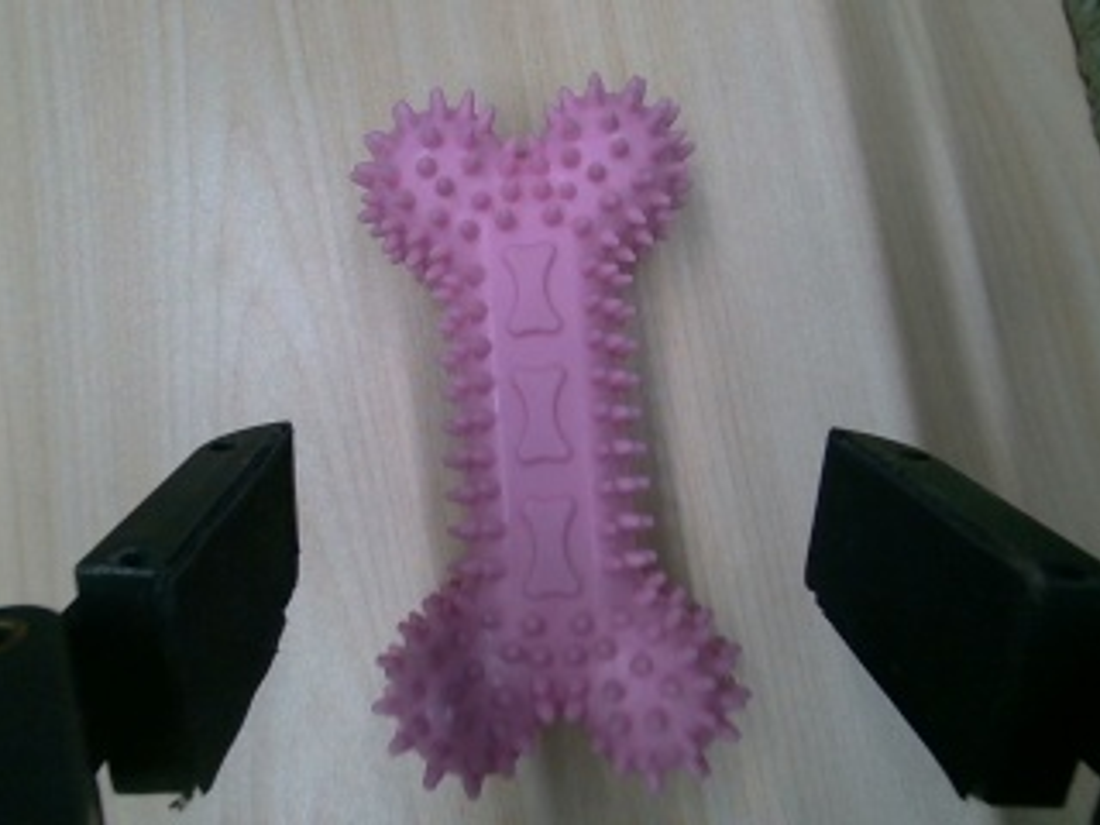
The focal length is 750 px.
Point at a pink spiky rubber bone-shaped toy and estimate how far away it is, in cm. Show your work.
Pixel: (558, 634)
Endpoints: (512, 143), (563, 718)
Size in pixels = sqrt((563 - 512)**2 + (718 - 143)**2) = 577 px
True size ~ 9.4 cm
Depth = focal length * true size / size in pixels = 750 * 9.4 / 577 = 12.2 cm
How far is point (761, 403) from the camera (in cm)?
14.4
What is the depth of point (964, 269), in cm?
14.3
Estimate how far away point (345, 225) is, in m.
0.156
